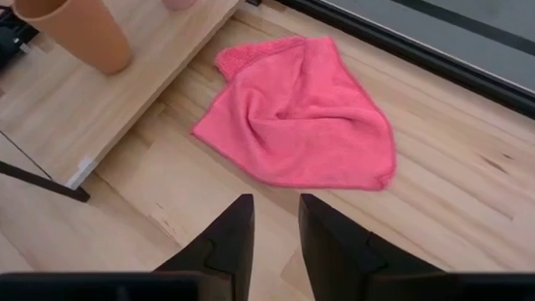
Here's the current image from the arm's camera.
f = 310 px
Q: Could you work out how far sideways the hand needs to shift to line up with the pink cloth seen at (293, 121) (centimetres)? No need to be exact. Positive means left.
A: -4
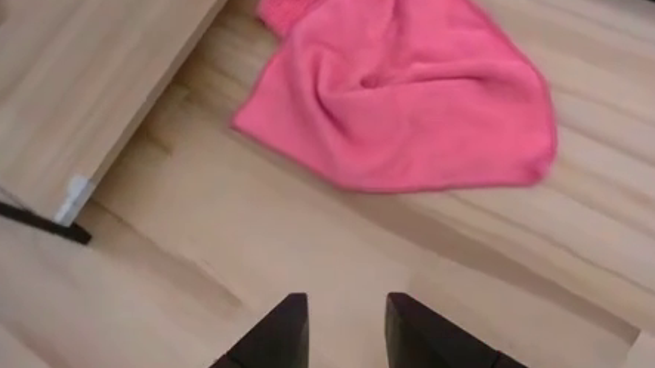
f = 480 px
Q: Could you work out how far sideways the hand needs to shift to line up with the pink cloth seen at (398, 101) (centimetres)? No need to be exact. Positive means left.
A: -6
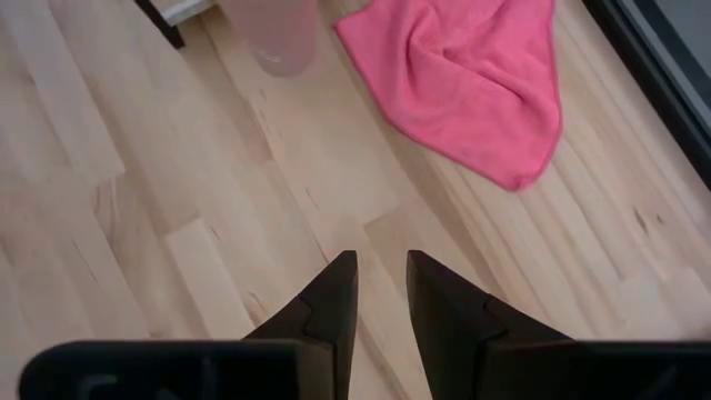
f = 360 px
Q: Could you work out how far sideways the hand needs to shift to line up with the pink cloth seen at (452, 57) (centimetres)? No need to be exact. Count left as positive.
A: -9
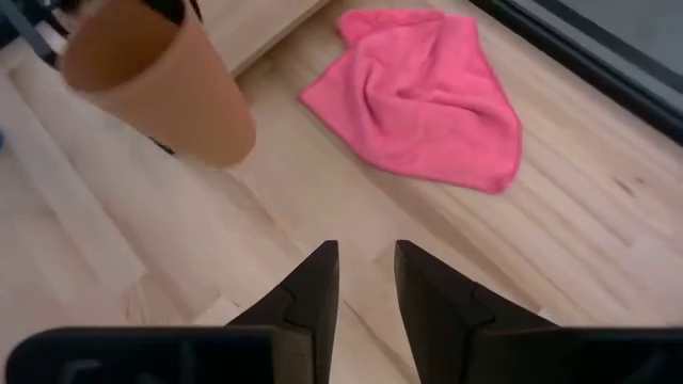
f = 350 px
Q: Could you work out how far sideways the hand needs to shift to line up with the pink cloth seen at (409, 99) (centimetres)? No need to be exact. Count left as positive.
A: -7
